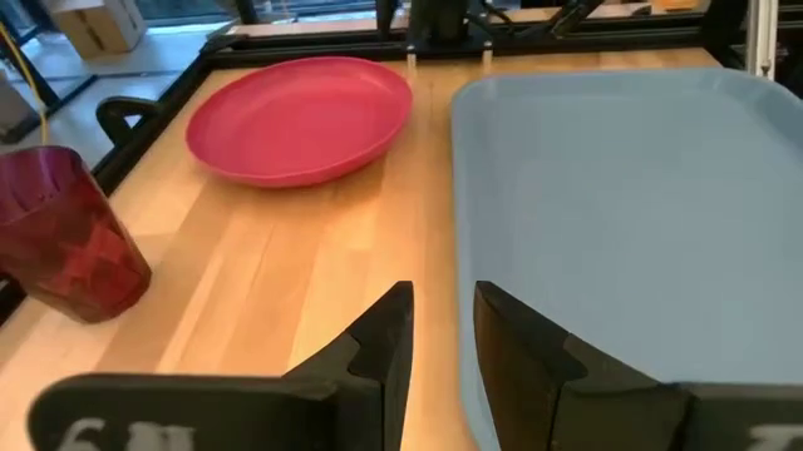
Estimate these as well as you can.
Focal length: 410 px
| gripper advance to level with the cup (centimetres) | 15 |
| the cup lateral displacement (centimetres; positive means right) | -24 |
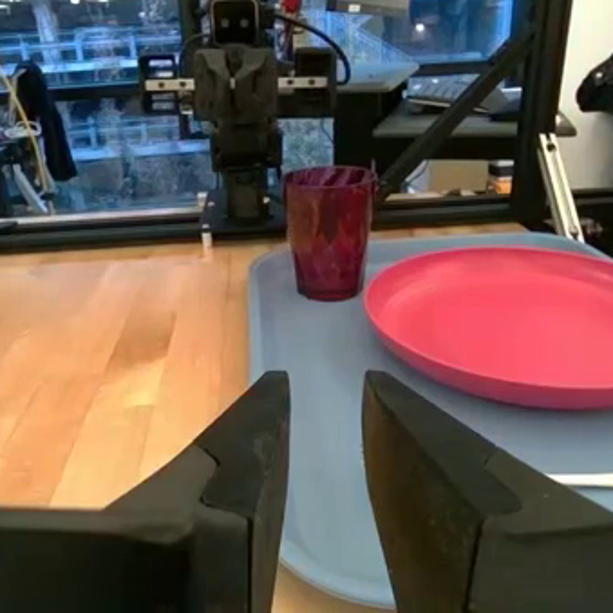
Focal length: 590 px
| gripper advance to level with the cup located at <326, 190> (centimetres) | 42 |
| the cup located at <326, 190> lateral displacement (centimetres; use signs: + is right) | +4 |
